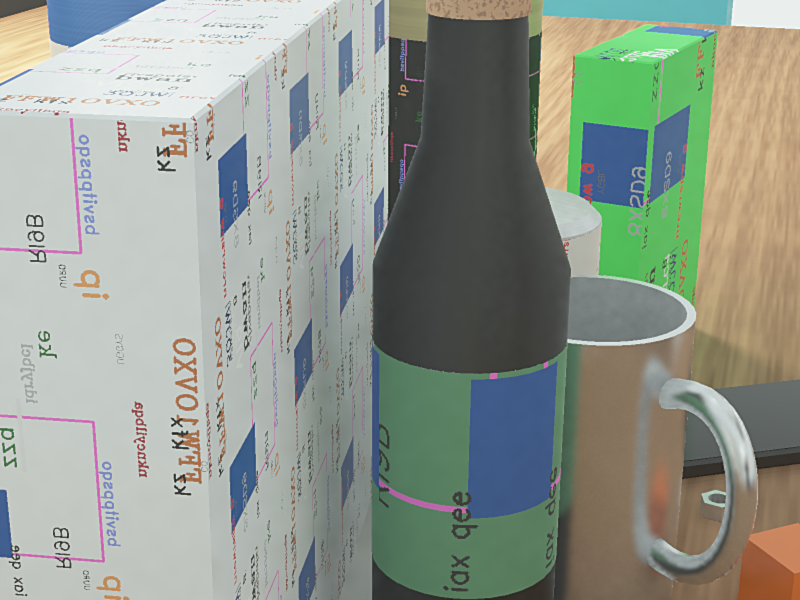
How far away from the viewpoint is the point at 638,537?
0.481 metres

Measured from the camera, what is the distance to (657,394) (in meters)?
0.464

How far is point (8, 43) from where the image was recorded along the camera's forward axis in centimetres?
156.2

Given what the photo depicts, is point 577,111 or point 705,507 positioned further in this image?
point 577,111

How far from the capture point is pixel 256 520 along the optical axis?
0.363 meters

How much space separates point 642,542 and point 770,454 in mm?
144

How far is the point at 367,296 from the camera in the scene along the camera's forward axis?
0.534 metres

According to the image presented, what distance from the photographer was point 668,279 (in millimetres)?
709

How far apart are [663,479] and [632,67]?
22.6 centimetres

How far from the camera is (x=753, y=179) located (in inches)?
41.44

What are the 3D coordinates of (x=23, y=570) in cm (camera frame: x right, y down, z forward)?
(-8.7, 6.2, 32.7)

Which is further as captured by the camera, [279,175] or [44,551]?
[279,175]

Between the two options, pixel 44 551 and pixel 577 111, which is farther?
pixel 577 111

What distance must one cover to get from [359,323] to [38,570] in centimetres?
21.1

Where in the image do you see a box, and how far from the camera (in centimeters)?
[645, 149], 64.2 centimeters

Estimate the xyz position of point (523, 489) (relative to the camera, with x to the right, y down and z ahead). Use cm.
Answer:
(3.7, 5.7, 42.6)

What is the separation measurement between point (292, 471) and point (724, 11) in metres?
2.012

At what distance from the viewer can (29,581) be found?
32.8cm
